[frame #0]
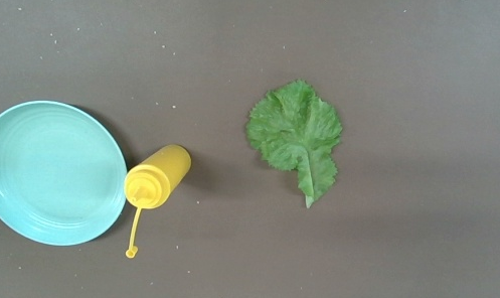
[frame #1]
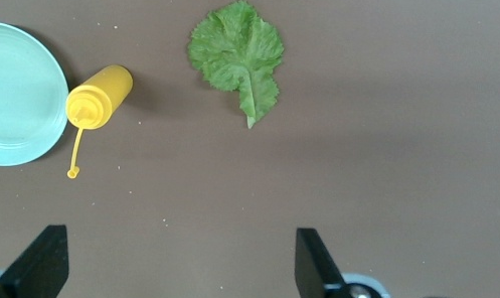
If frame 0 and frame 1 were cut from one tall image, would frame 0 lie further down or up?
up

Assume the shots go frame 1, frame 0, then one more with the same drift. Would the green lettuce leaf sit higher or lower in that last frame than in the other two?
lower

